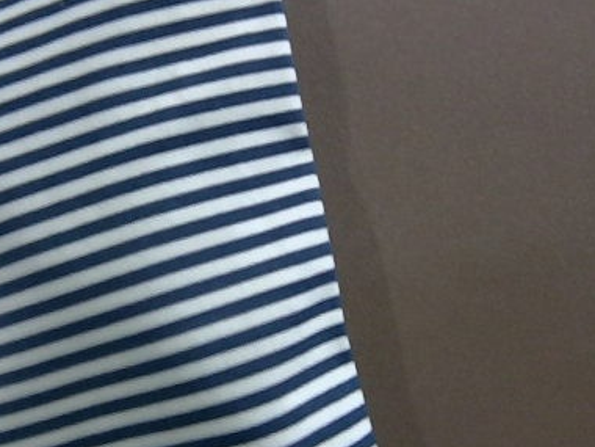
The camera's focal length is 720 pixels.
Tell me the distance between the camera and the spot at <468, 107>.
17.1 centimetres or so.

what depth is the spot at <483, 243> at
About 17.1 centimetres.

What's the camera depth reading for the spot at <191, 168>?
The spot at <191, 168> sits about 16.0 centimetres away.

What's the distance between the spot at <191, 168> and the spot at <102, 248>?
I get 2.6 centimetres.

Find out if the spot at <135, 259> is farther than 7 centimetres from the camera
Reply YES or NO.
YES

